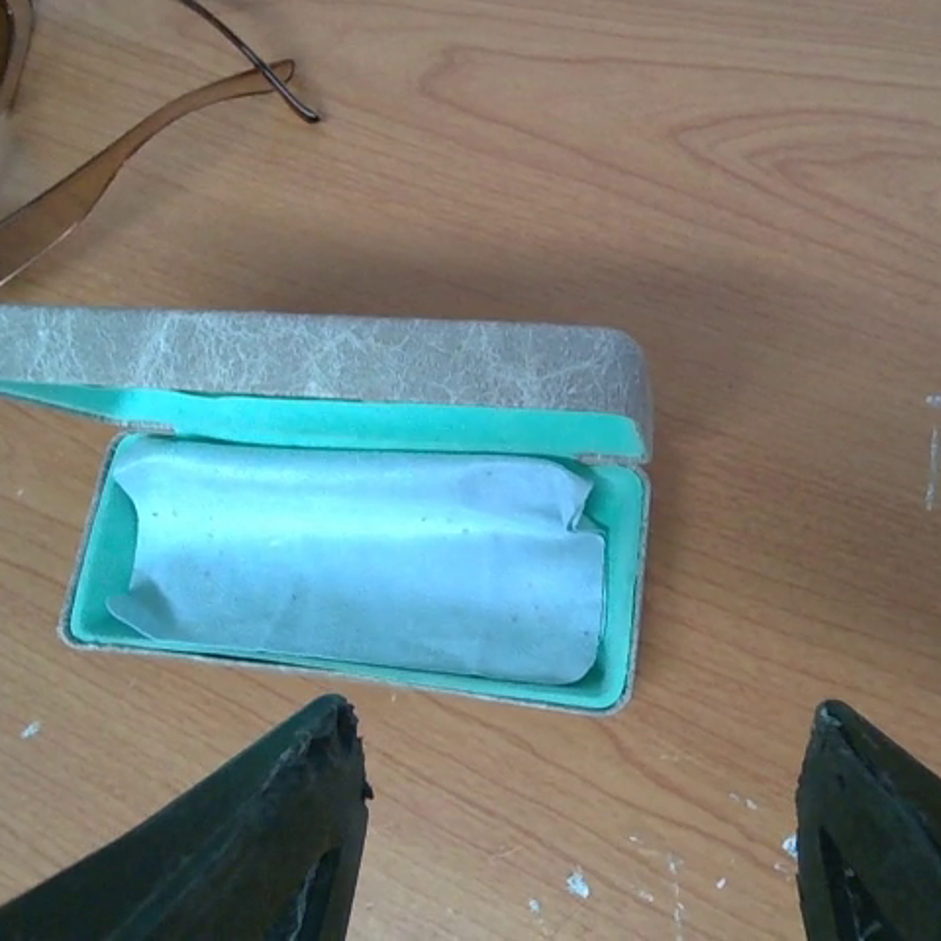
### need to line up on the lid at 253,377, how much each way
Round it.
7 centimeters to the left, then 2 centimeters up

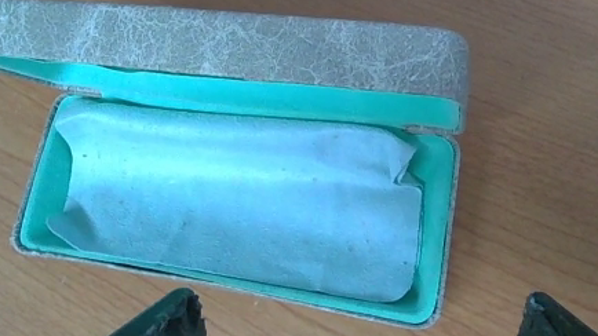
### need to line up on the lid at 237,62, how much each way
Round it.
3 centimeters to the left, then 3 centimeters up

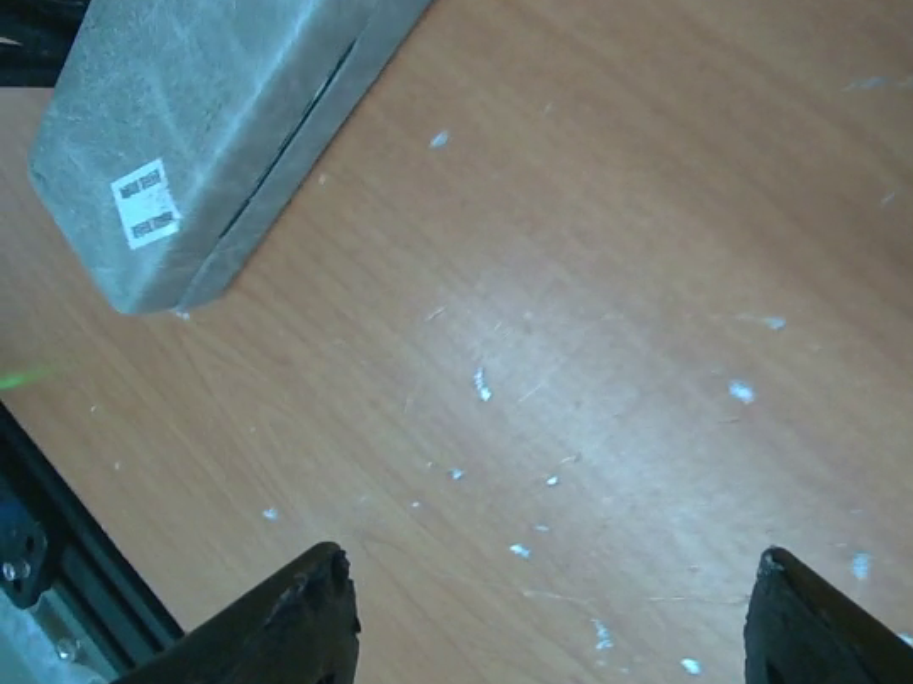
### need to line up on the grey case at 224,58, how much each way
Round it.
8 centimeters to the left, then 6 centimeters up

